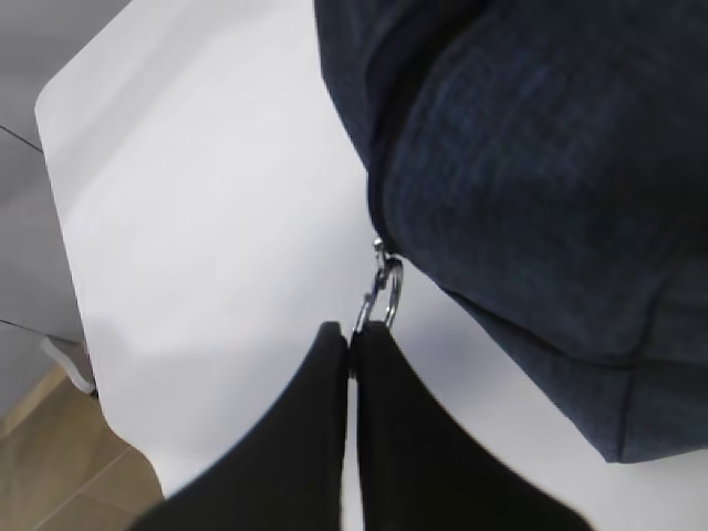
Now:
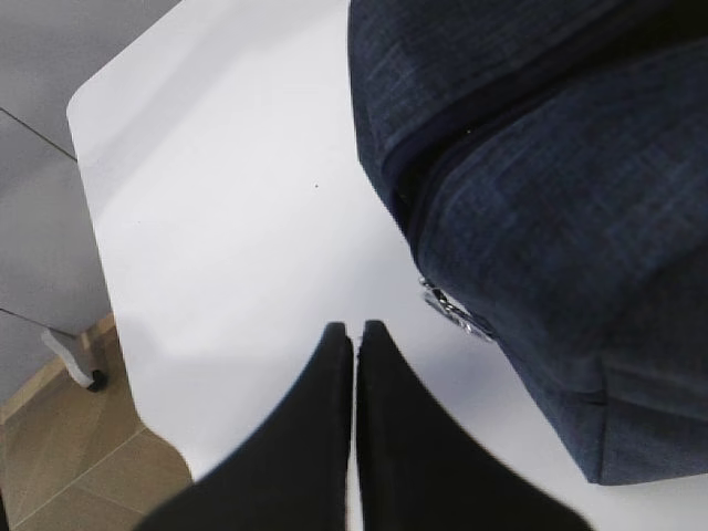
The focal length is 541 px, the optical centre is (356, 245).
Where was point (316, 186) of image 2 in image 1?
[285, 169]
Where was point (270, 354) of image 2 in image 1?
[240, 350]
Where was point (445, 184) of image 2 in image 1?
moved
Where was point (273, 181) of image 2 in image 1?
[241, 167]
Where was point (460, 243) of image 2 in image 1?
moved
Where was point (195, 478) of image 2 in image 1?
[164, 486]
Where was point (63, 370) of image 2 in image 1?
[65, 377]
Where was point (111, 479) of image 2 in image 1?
[117, 486]
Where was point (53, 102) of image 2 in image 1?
[33, 105]
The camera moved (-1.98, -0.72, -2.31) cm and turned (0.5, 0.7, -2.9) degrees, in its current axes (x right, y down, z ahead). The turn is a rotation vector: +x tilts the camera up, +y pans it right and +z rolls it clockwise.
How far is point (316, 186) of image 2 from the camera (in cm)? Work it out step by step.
In image 1: (285, 169)
Lens distortion: small
With the camera's turn undone = (285, 169) rotated by (-0.5, -0.7, 2.9) degrees = (282, 170)
Parallax in x = 282 - 316 = -34 px
Pixels from centre = 282 - 356 = -74 px
Depth = (focal length * move right - pixels from centre * move ahead) / parallax = (541 * (-1.98) - (-74) * (-2.31)) / (-34) = (-1071.18 - 170.94) / (-34) = -1242.12 / (-34) = 36.5 cm
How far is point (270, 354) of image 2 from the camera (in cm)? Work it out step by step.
In image 1: (240, 350)
Lens distortion: small
With the camera's turn undone = (240, 350) rotated by (-0.5, -0.7, 2.9) degrees = (228, 349)
Parallax in x = 228 - 270 = -42 px
Pixels from centre = 228 - 356 = -128 px
Depth = (focal length * move right - pixels from centre * move ahead) / parallax = (541 * (-1.98) - (-128) * (-2.31)) / (-42) = (-1071.18 - 295.68) / (-42) = -1366.86 / (-42) = 32.5 cm
